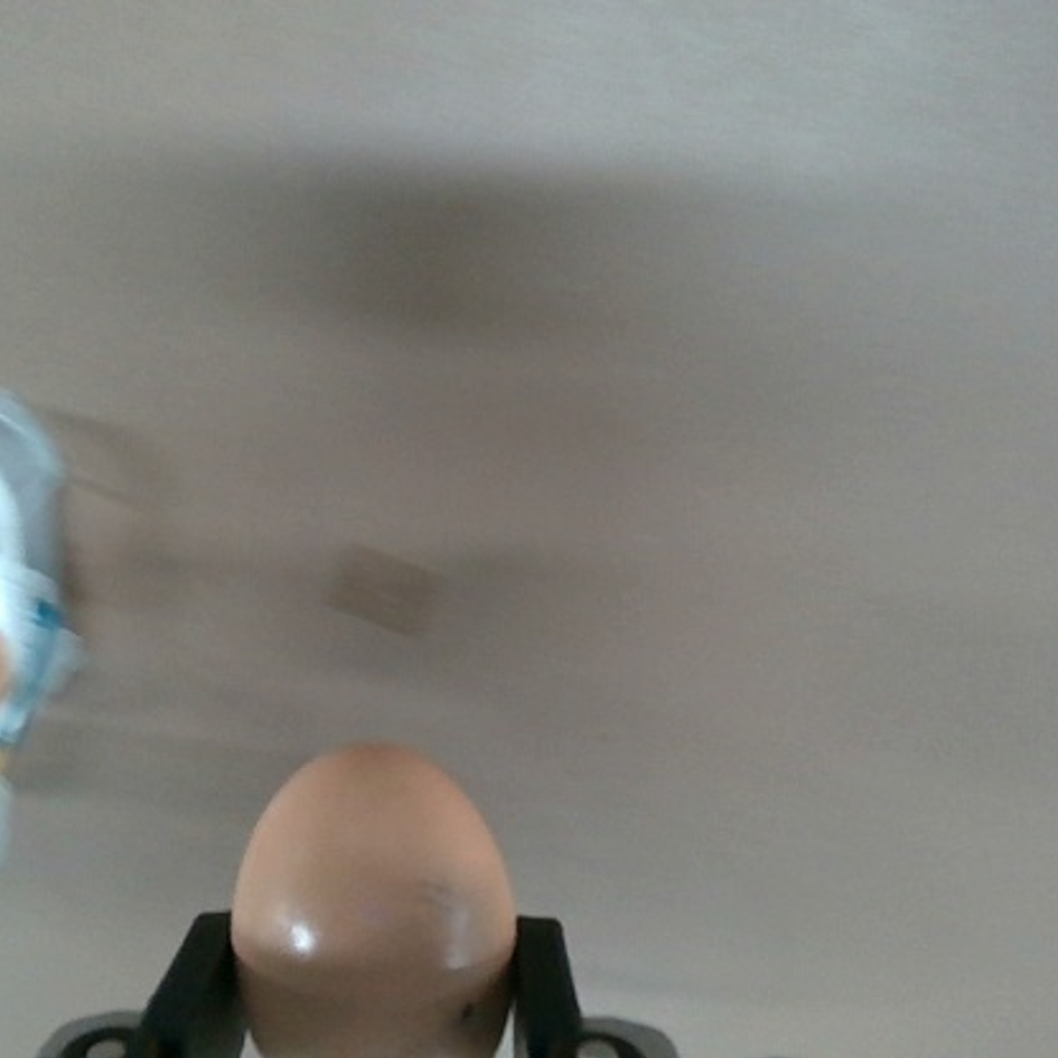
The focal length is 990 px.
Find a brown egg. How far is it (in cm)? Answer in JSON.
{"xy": [377, 929], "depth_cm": 13.3}
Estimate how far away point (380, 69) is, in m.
0.23
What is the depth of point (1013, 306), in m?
0.24
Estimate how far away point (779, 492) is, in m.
0.27
